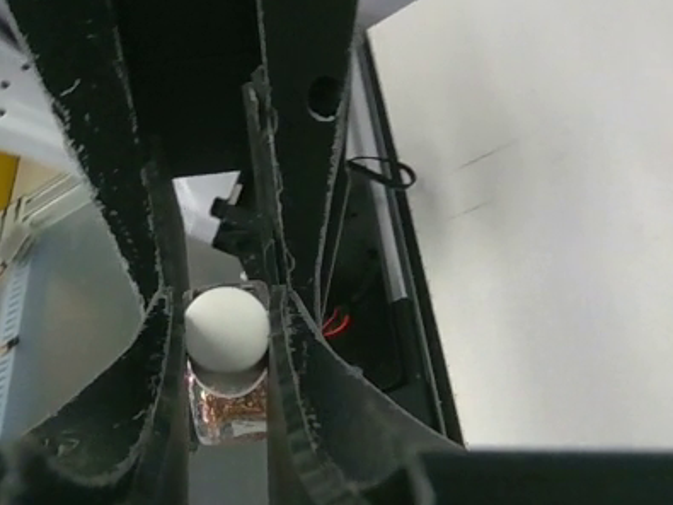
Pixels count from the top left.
The depth of the spot at 375,282 is 55 cm.
The depth of the spot at 45,285 is 80 cm.
A straight line from the spot at 45,285 to the spot at 353,132 would be 41 cm long.
